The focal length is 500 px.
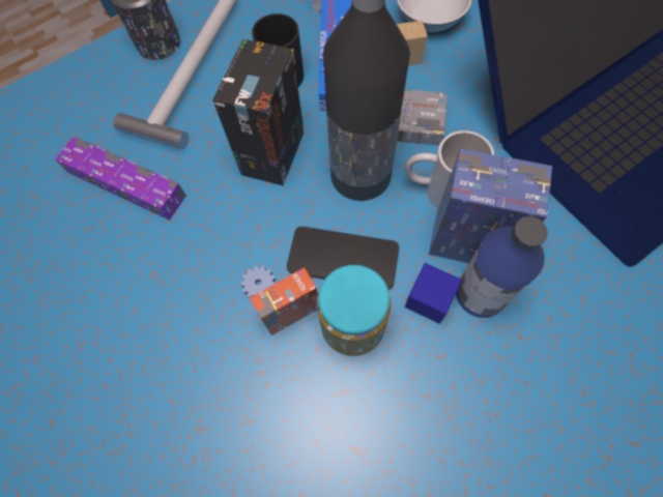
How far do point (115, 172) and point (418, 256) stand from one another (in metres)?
0.430

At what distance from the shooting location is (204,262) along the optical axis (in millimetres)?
667

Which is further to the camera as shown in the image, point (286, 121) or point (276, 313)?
point (286, 121)

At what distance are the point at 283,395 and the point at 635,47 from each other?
0.735m

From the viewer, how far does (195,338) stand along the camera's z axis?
0.628 meters

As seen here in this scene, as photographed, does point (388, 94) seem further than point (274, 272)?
No

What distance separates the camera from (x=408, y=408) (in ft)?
1.924

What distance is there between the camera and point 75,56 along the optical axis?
2.684 feet

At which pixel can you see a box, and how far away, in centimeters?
[286,301], 55.3 centimeters

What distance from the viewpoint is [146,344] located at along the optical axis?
2.055ft

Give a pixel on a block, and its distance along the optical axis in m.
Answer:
(432, 293), 0.589 m

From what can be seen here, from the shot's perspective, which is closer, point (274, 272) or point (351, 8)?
point (351, 8)

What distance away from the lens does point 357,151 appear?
0.584 metres

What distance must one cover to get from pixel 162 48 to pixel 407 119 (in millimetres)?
407

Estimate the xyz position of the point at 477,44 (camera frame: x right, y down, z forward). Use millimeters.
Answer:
(235, -331, 801)

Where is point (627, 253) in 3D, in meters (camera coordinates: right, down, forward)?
(0.383, 0.006, 0.641)

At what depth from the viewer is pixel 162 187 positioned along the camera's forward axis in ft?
2.202

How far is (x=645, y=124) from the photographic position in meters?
0.716

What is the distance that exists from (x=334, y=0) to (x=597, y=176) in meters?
0.481
